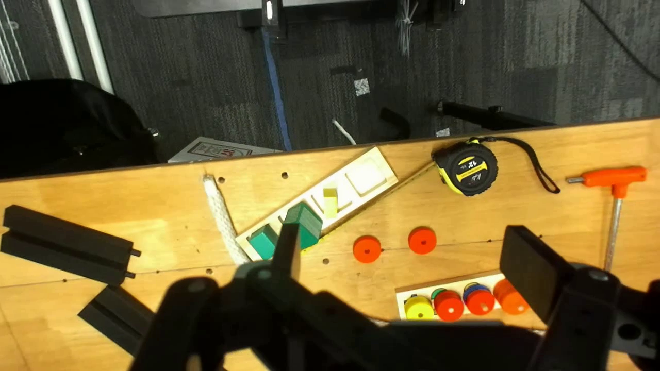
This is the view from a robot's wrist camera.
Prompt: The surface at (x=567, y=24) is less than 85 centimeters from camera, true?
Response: nope

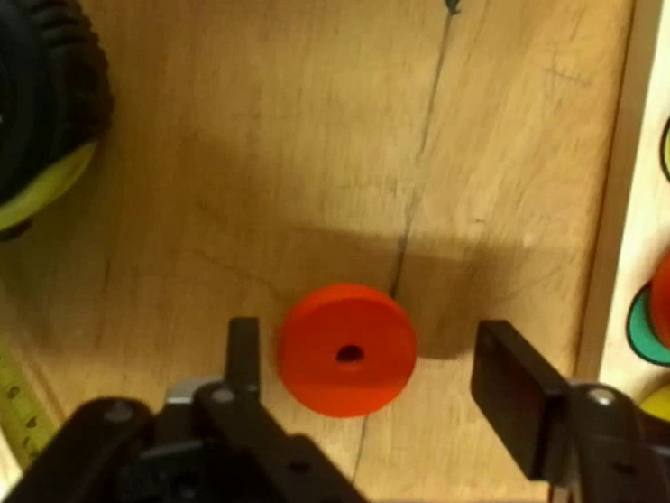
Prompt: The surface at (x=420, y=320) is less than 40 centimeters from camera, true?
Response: yep

